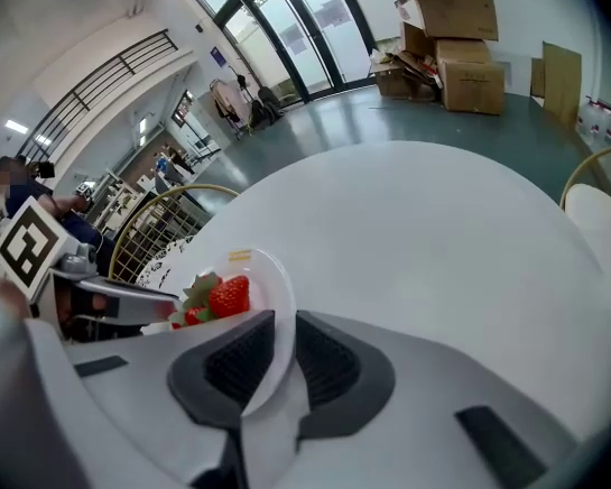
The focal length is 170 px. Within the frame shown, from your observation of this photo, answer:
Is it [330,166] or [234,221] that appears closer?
[330,166]

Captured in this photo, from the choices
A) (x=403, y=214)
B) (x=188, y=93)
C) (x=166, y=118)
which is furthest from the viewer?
(x=166, y=118)

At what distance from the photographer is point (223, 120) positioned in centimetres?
339.8

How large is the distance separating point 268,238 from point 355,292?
0.345 ft

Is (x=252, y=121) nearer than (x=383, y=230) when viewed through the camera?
No

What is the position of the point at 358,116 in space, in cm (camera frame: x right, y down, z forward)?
(72.6, -164.8, 184.4)

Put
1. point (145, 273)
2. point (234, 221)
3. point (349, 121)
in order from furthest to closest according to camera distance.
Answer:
point (349, 121) → point (145, 273) → point (234, 221)

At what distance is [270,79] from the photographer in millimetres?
2736

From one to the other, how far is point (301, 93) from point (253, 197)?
3.996m

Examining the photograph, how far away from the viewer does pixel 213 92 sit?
104.56 inches

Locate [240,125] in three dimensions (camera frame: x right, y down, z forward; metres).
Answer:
(-1.550, -2.945, 3.412)

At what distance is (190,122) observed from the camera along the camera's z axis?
3586 millimetres

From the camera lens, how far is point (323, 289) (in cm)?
12.2

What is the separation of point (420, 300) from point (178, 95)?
6354mm

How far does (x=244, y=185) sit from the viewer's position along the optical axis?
7.270 feet

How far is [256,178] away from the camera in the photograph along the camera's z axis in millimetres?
2152

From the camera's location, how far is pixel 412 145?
156 millimetres

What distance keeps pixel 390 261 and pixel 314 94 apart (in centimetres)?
405.3

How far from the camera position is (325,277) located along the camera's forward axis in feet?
0.414

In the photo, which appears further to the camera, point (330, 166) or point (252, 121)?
point (252, 121)

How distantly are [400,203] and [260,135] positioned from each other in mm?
3880

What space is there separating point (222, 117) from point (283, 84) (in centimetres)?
171.0

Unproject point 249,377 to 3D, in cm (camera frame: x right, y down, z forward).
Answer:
(-2.9, 7.4, 7.8)
